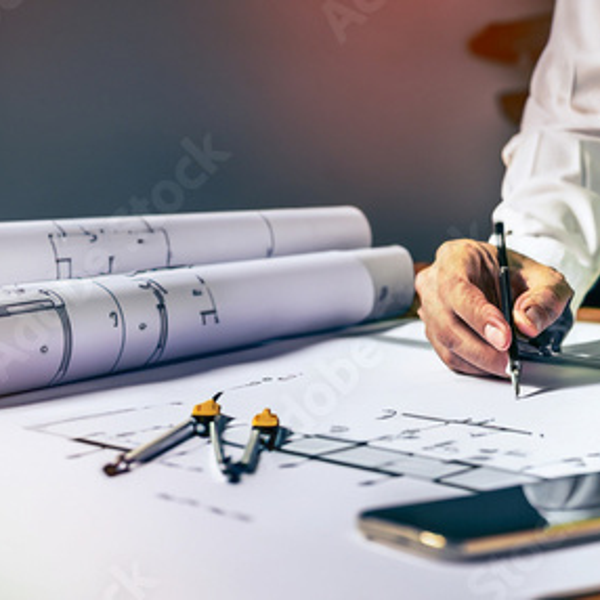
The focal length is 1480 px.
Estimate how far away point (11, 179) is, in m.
1.025
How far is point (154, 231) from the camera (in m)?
0.966
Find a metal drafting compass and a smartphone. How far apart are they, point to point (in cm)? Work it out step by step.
Metal drafting compass: at (181, 433), depth ≈ 74.8 cm
Smartphone: at (544, 517), depth ≈ 62.5 cm
Offset across the image ≈ 17.4 cm
Depth offset = 74.8 - 62.5 = 12.3 cm
Distance = √(offset across the image² + depth offset²) = √(17.4² + 12.3²) = 21.3 cm
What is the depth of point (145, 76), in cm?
110.5
